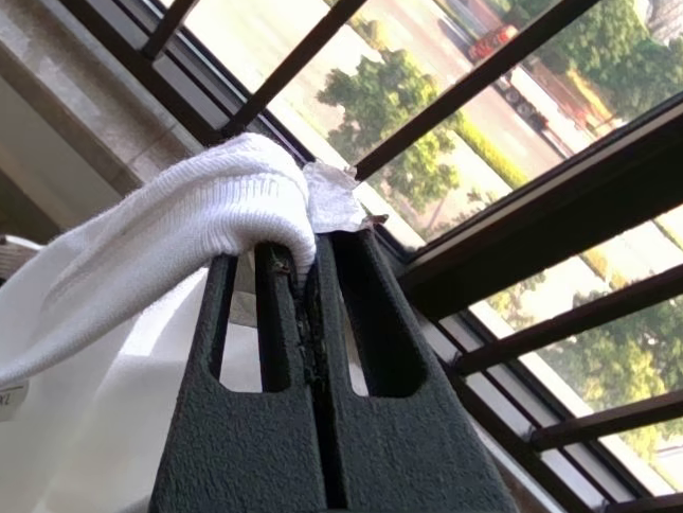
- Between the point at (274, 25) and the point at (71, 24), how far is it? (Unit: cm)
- About 25.0cm apart.
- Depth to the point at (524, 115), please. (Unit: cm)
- Its depth is about 66.2cm.
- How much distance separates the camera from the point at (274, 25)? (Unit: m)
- The camera is 0.702m from the point at (274, 25).
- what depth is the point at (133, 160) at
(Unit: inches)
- The point at (133, 160) sits about 29.8in away.
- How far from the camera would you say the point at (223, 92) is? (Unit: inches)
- I'd say 30.6in.
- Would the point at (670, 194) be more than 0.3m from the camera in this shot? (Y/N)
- Y.
